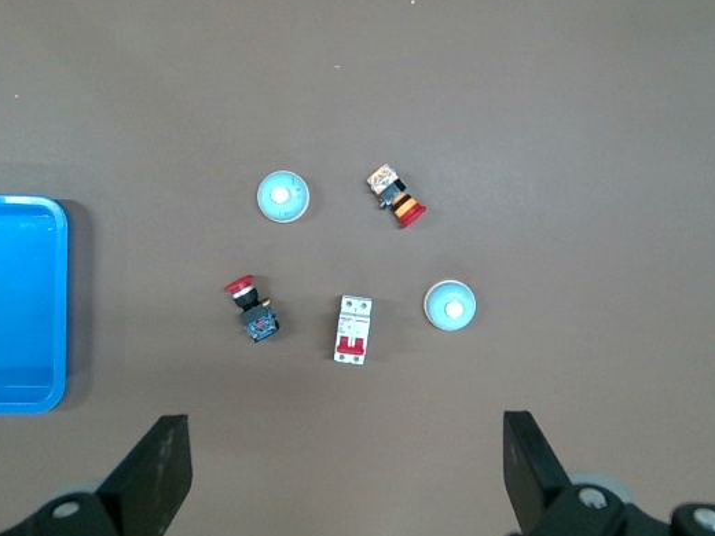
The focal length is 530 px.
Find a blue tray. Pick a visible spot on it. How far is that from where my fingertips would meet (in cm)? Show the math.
Where the fingertips would meet: pixel (346, 422), depth ≈ 16.4 cm
Blue tray: pixel (0, 241), depth ≈ 66.0 cm
Forward = object depth - fingertip depth = 66.0 - 16.4 = 49.6 cm
Right of the fingertips ≈ -46.6 cm
Down from the fingertips ≈ -4.4 cm
Straight-line distance = √(forward² + right² + down²) = √(49.6² + (-46.6)² + (-4.4)²) = 68.2 cm
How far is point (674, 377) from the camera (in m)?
0.69
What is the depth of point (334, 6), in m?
0.68
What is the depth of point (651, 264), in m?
0.69
